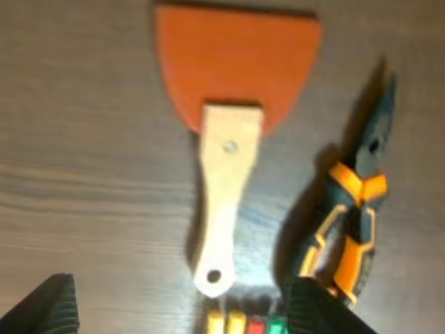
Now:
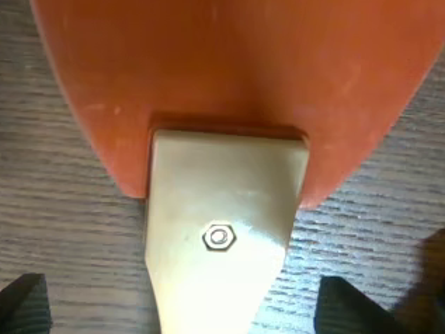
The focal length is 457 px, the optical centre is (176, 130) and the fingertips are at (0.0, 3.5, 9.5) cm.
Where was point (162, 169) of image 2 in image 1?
[207, 119]
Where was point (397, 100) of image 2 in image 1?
[294, 92]
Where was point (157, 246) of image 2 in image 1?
[205, 151]
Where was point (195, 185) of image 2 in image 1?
[220, 125]
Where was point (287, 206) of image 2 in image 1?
[257, 133]
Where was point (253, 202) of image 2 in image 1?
[243, 132]
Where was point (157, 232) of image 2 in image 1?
[206, 145]
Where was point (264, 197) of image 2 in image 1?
[247, 130]
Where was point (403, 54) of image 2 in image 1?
[292, 76]
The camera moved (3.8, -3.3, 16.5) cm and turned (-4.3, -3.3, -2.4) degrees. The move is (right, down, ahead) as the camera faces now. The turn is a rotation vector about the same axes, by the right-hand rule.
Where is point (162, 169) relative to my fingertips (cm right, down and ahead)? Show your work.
Same point in image 1: (207, 119)
Lens distortion: small
Without the rotation = (207, 119) rotated by (4.3, 3.3, 2.4) degrees = (235, 86)
Shift in y = 86 - 169 = -83 px
Pixels from centre = 86 - 130 = -44 px
Depth = (focal length * move down - pixels from centre * move ahead) / shift = (457 * (-3.3) - (-44) * 16.5) / (-83) = (-1508.1 - (-726)) / (-83) = -782.1 / (-83) = 9.4 cm
Right of the camera = (x - centre x) * depth / focal length = (162 - 176) * 9.4 / 457 = -0.3 cm
Down from the camera = (y - centre y) * depth / focal length = (169 - 130) * 9.4 / 457 = 0.8 cm
Offset = (right, down, depth) - fingertips = (-0.3, 0.8, 9.4) - (0.0, 3.5, 9.5) = (-0.3, -2.7, -0.1) cm
Between the fingers? no
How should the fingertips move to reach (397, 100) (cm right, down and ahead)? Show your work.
Same point in image 1: (294, 92)
Lens distortion: small
Without the rotation = (294, 92) rotated by (4.3, 3.3, 2.4) degrees = (326, 62)
Shift in x = 326 - 397 = -71 px
Pixels from centre = 326 - 176 = 150 px
Depth = (focal length * move right - pixels from centre * move ahead) / shift = (457 * 3.8 - 150 * 16.5) / (-71) = (1736.6 - 2475) / (-71) = -738.4 / (-71) = 10.4 cm
Right of the camera = (x - centre x) * depth / focal length = (397 - 176) * 10.4 / 457 = 5.0 cm
Down from the camera = (y - centre y) * depth / focal length = (100 - 130) * 10.4 / 457 = -0.7 cm
Offset = (right, down, depth) - fingertips = (5.0, -0.7, 10.4) - (0.0, 3.5, 9.5) = (5.0, -4.2, 0.9) cm
Between the fingers? no
